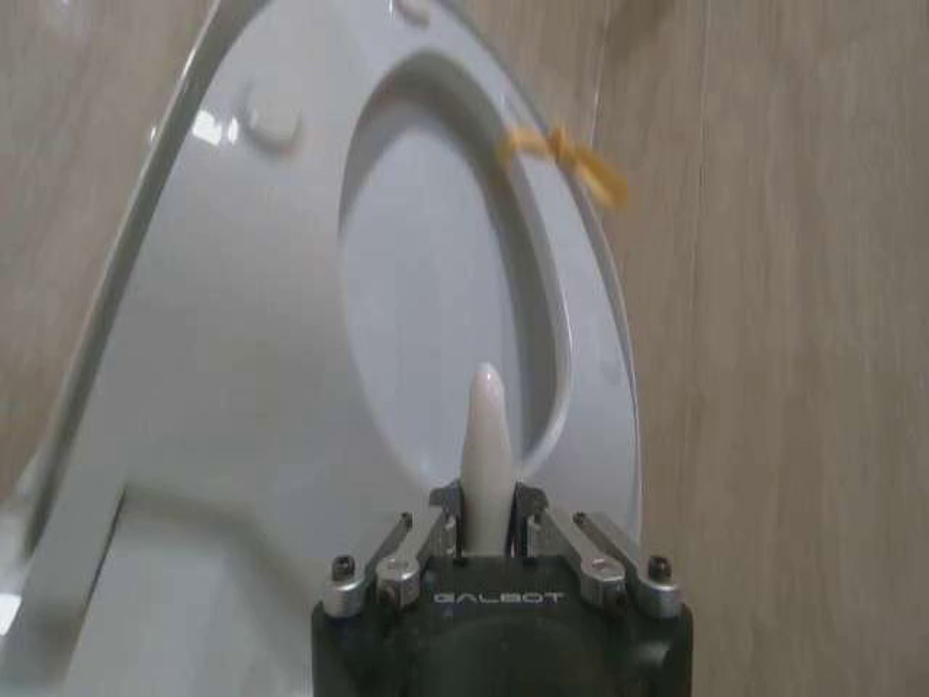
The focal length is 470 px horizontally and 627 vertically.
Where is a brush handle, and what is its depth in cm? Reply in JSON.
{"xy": [484, 434], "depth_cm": 18.7}
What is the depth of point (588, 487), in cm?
36.8
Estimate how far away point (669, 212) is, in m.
0.84
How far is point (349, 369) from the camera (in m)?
0.26
